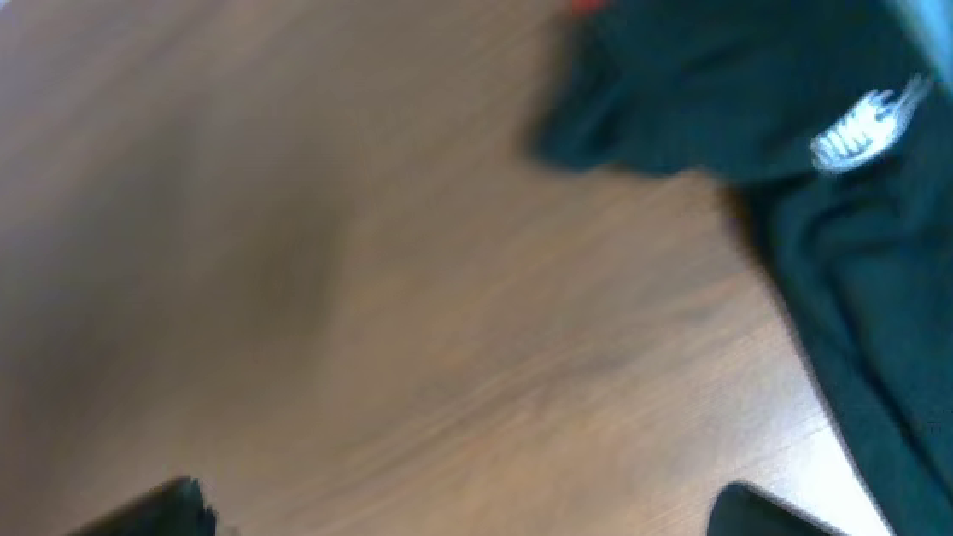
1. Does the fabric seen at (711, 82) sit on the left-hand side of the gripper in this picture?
nope
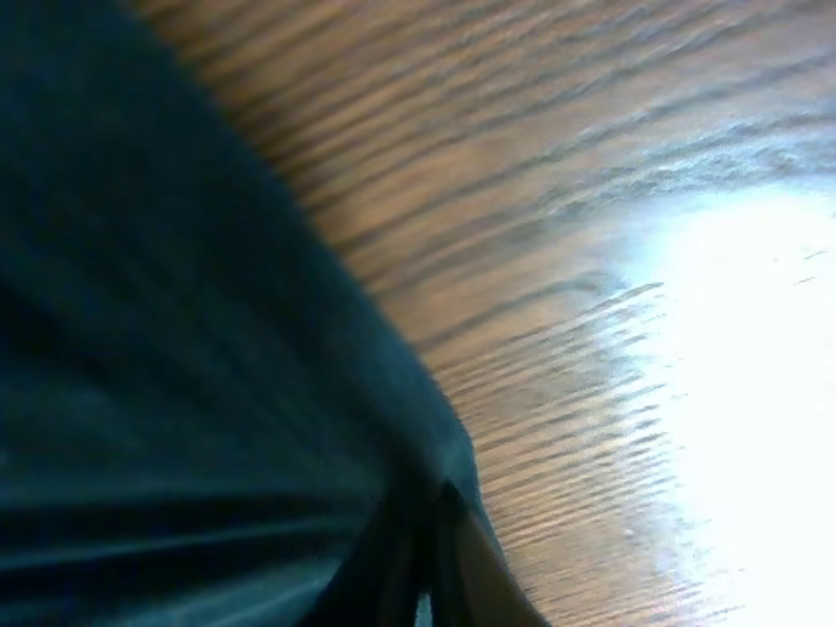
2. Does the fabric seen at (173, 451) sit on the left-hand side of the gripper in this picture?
yep
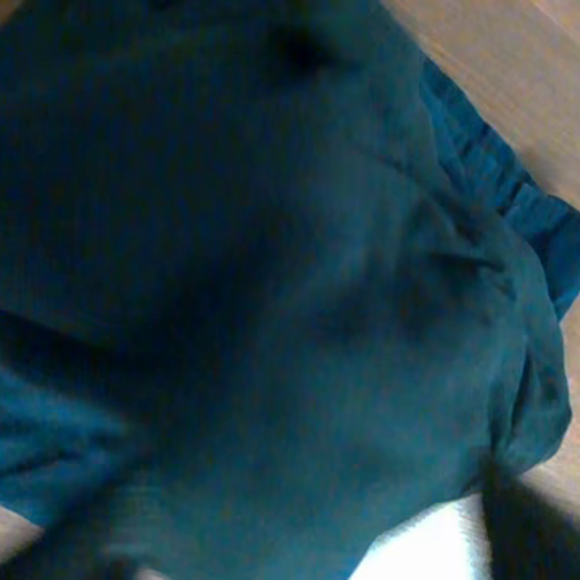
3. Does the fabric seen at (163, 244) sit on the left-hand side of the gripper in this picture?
yep
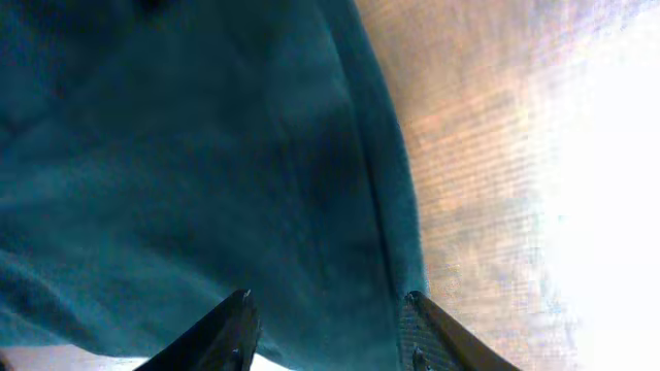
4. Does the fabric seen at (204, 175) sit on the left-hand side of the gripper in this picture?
yep
